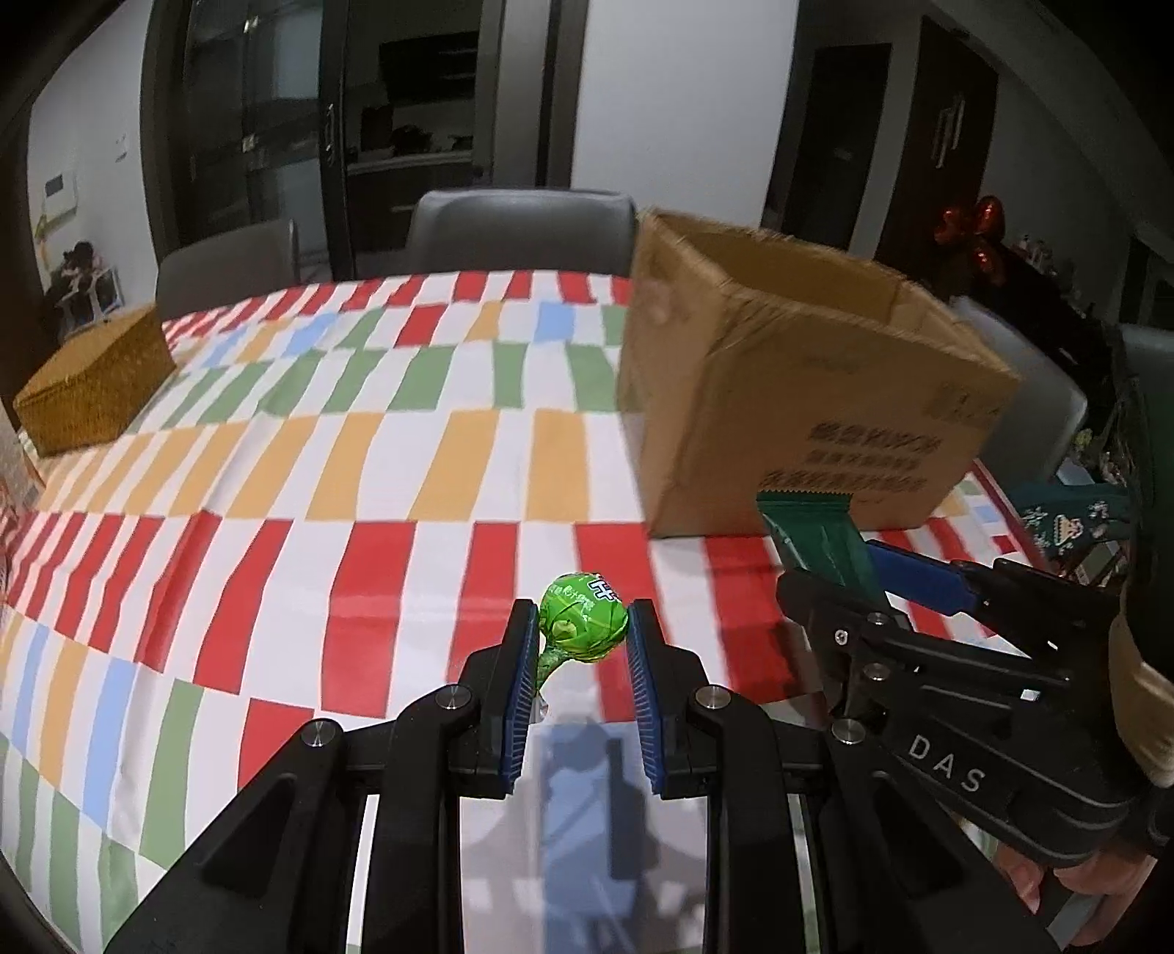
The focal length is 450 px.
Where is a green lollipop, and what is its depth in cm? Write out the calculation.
Location: (584, 619)
Edge pixels: (549, 585), (589, 662)
Size in the image = √((589 − 549)² + (662 − 585)²) = 87 px
Real size ≈ 2.3 cm
Distance from the camera = focal length × real size ÷ size in the image = 450 × 2.3 ÷ 87 = 11.9 cm
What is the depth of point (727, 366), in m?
0.167
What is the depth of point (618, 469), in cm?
29.3
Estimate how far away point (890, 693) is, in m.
0.080
